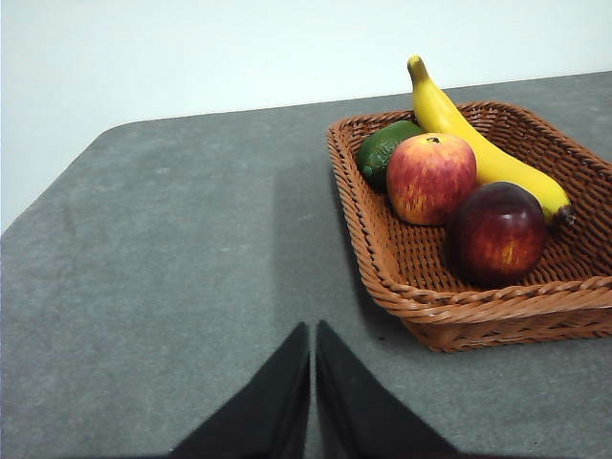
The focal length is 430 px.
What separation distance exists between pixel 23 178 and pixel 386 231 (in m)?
0.677

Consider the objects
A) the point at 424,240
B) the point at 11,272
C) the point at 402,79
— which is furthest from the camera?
the point at 402,79

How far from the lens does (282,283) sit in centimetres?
32.8

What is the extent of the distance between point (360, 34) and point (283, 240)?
0.434m

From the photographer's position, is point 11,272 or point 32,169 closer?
point 11,272

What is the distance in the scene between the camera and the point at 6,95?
666 mm

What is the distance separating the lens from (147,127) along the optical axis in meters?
0.679

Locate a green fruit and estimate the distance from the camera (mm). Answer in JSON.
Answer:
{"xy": [383, 149], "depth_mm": 386}

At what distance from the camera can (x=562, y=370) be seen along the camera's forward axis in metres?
0.244

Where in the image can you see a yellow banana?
(478, 142)

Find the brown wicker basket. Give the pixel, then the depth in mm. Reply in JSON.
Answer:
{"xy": [450, 307], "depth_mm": 208}

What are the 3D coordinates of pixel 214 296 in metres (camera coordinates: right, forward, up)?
(-0.073, 0.322, -0.050)

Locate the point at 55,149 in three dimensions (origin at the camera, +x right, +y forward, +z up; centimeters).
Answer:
(-42.4, 72.0, 13.3)

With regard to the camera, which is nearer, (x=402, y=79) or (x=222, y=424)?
(x=222, y=424)

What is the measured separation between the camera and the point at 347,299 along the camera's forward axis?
1.009 ft

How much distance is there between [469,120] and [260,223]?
23.7 cm

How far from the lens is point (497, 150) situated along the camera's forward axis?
0.371 m

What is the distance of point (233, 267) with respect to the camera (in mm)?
352

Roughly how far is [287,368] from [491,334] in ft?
0.609

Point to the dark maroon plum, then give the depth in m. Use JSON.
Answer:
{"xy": [498, 233], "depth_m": 0.263}

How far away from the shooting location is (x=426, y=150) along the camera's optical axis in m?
0.326

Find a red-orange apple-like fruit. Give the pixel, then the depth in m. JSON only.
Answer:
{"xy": [430, 177], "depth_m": 0.321}
